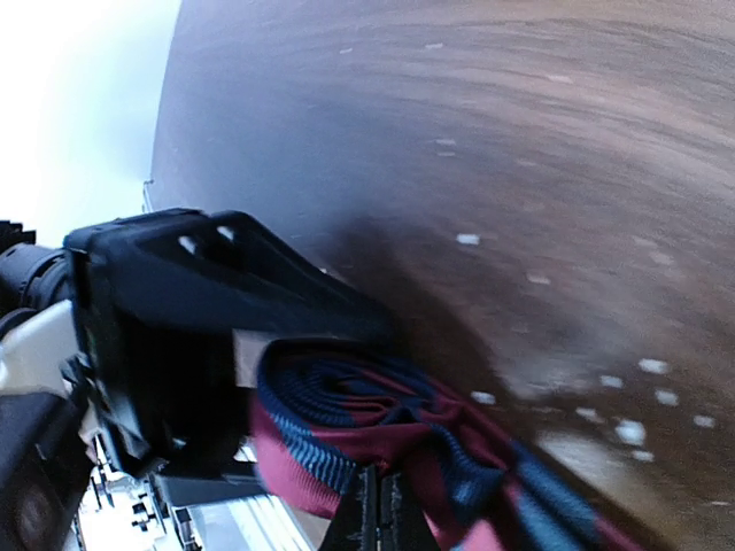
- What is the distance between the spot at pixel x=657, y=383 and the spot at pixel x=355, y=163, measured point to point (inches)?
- 4.4 in
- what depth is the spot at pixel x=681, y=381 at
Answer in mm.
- 58 mm
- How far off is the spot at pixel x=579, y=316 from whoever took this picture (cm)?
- 7.6 cm
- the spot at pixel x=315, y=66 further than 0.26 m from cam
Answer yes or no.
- no
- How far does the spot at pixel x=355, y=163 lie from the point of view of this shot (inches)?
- 5.2 in
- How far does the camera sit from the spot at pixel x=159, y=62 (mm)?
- 478 mm
